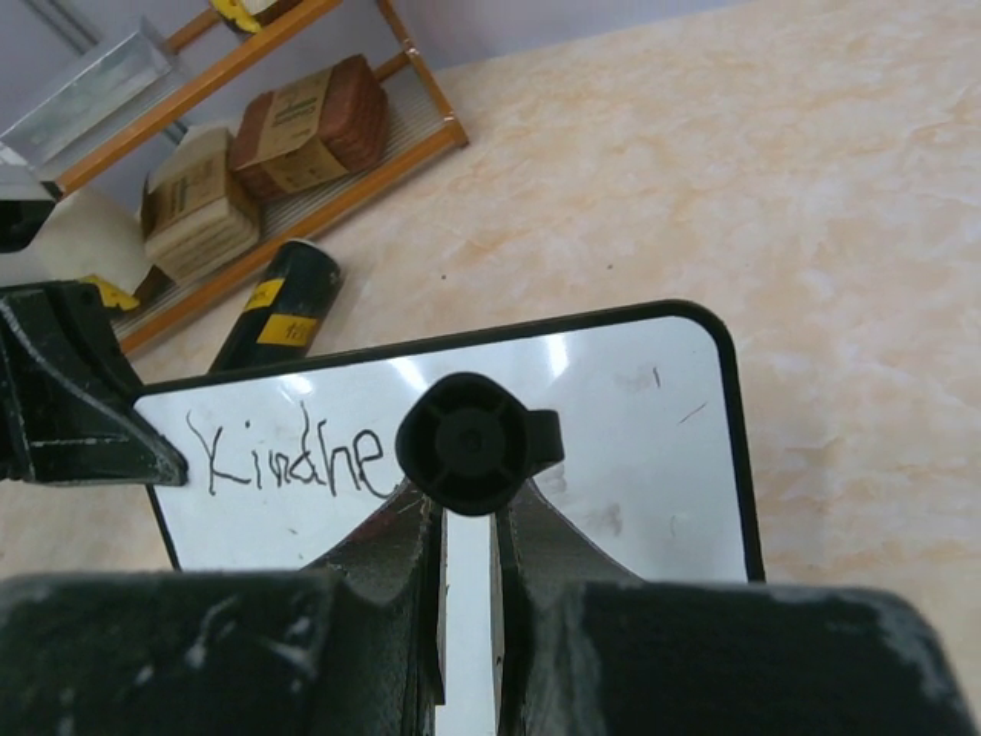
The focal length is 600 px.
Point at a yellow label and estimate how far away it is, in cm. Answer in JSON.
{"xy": [287, 330], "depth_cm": 48.5}
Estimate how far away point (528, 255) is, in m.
0.47
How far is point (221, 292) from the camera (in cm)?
59.0
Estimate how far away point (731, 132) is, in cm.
44.1
